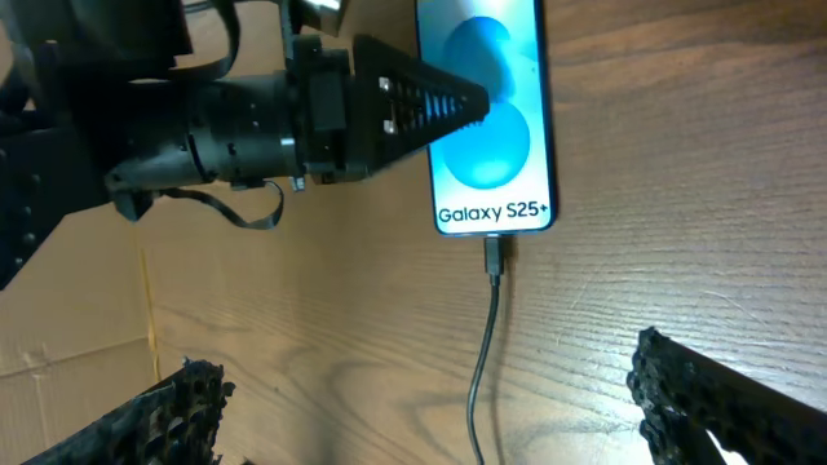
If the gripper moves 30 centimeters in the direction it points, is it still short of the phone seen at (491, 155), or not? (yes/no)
no

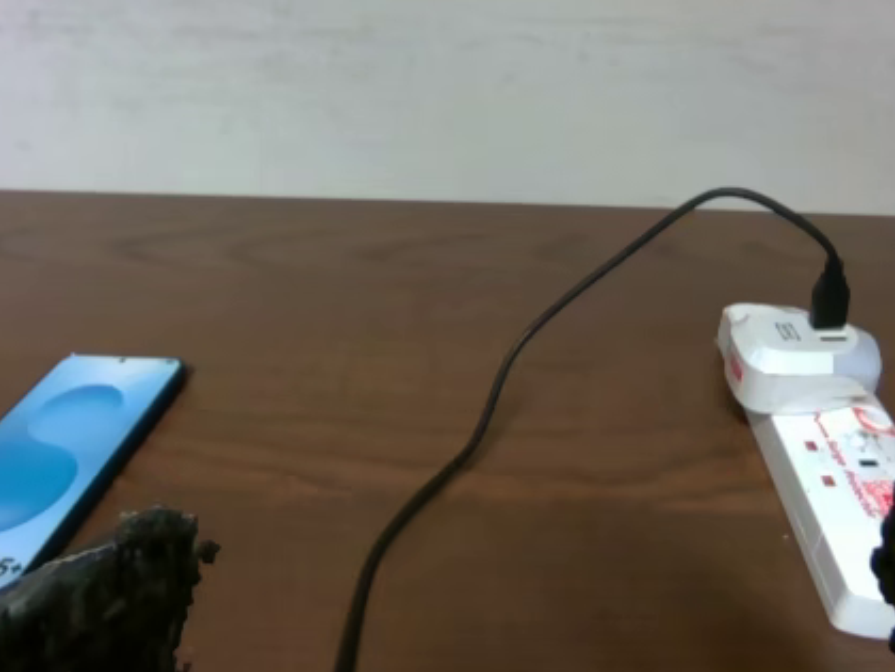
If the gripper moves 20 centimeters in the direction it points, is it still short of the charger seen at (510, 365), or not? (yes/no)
yes

